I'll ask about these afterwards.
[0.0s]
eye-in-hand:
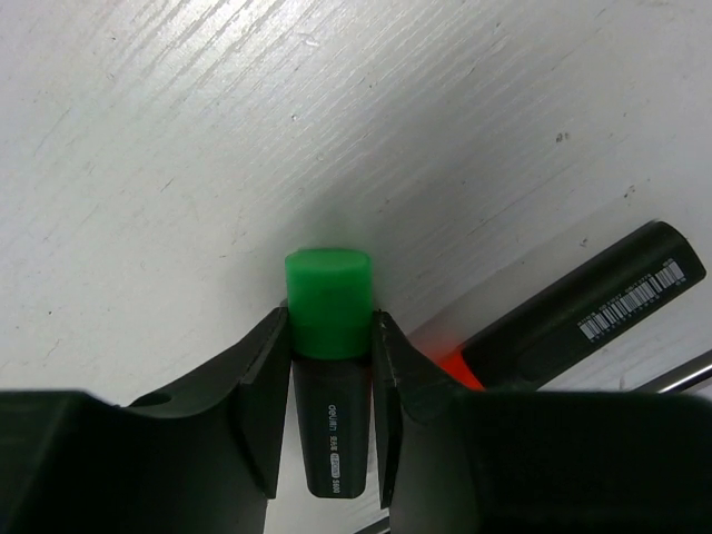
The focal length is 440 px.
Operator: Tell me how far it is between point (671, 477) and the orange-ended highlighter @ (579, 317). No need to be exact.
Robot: 11 cm.
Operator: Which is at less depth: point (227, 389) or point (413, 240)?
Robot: Point (227, 389).
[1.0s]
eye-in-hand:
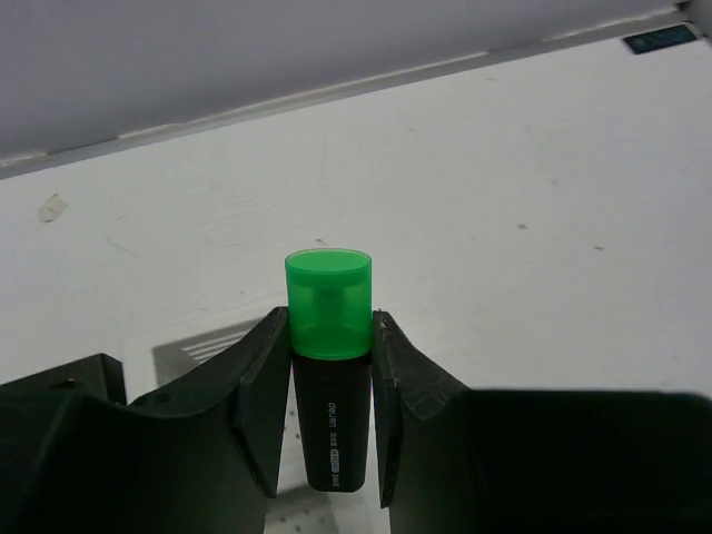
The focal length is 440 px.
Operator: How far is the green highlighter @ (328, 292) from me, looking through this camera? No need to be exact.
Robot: 12 cm.
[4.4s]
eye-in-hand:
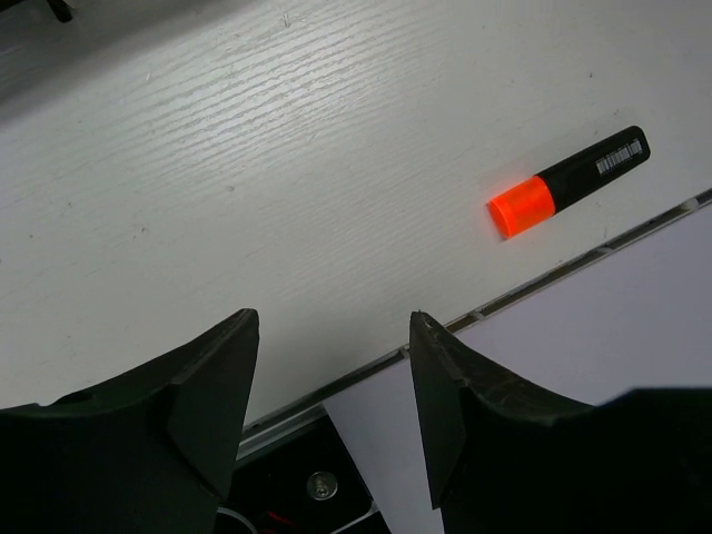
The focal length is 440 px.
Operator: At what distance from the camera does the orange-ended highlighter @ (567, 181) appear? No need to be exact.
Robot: 26 cm.
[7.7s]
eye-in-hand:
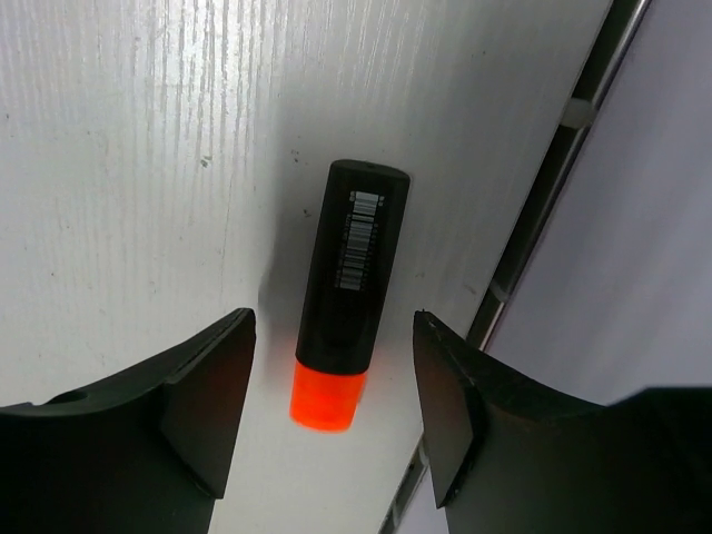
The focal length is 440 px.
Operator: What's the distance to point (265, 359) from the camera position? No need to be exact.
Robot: 18 cm.
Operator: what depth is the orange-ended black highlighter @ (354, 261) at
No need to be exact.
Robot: 14 cm.
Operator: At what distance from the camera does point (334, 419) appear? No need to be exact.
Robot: 17 cm.
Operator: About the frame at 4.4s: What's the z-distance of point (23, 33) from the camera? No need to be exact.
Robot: 23 cm.
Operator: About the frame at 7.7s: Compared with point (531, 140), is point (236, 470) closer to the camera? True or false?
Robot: False.
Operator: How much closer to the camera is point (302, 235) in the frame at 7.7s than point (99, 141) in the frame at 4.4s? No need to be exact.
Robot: 9 cm.
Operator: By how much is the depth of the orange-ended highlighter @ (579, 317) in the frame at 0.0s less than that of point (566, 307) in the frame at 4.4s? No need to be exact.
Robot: 15 cm.
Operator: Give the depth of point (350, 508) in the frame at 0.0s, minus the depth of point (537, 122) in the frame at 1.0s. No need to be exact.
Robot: -31 cm.
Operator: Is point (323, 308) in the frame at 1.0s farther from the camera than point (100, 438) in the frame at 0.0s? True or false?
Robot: True.
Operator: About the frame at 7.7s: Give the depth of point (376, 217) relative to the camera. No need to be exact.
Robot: 13 cm.
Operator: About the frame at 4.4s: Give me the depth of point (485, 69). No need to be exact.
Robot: 26 cm.
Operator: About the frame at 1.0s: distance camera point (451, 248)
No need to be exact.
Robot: 43 cm.
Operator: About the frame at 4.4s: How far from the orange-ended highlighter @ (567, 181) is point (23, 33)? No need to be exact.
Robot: 31 cm.
